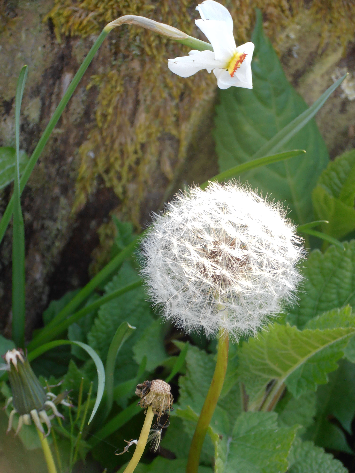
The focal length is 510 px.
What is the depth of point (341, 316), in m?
0.154
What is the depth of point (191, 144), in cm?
22.5
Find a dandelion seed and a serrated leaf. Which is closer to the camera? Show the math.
Dandelion seed: at (220, 259), depth ≈ 13.8 cm
Serrated leaf: at (262, 126), depth ≈ 22.1 cm
Depths: 13.8 < 22.1
Answer: dandelion seed
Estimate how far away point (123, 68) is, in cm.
18.7
